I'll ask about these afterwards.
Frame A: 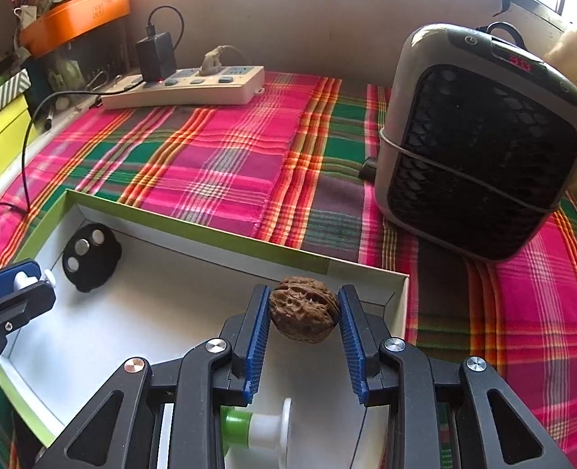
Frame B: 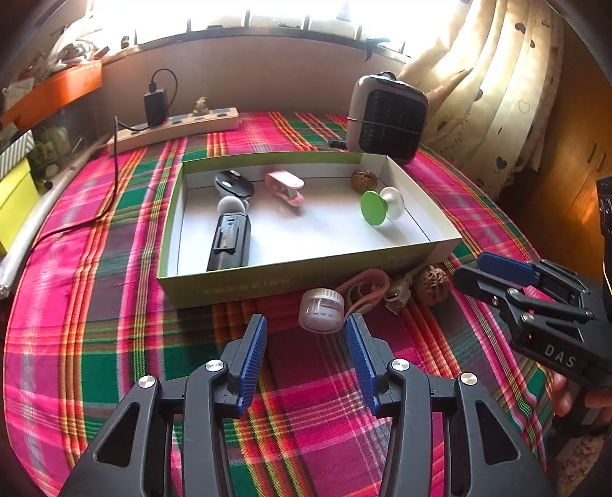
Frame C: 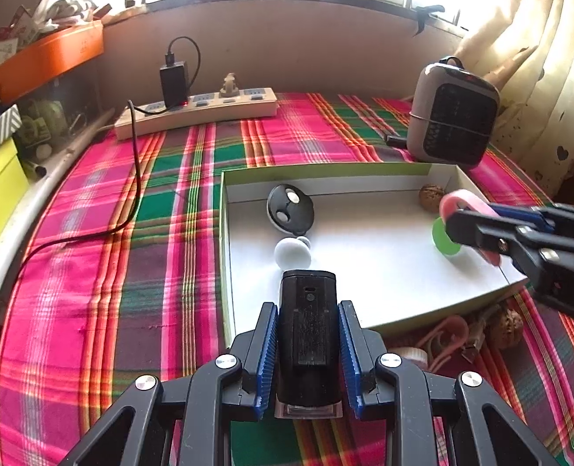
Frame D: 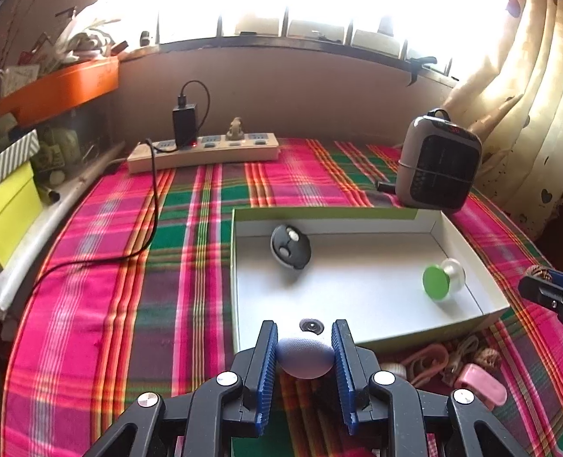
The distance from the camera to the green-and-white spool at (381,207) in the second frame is 199 mm.
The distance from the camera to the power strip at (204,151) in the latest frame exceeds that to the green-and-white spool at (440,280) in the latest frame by 192 mm.
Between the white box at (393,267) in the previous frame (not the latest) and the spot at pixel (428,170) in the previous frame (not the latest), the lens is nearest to the white box at (393,267) in the previous frame (not the latest).
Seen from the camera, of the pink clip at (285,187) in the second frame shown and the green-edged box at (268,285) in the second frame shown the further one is the pink clip.
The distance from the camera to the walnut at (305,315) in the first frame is 101 mm.
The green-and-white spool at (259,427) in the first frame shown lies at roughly 82 mm from the camera.
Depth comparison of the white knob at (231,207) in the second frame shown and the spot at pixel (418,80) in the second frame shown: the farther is the spot at pixel (418,80) in the second frame shown.
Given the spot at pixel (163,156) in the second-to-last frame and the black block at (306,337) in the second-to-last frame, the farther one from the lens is the spot at pixel (163,156) in the second-to-last frame.
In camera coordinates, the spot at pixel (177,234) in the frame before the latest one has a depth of 209 mm.
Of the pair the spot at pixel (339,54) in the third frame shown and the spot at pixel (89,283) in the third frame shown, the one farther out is the spot at pixel (339,54) in the third frame shown.
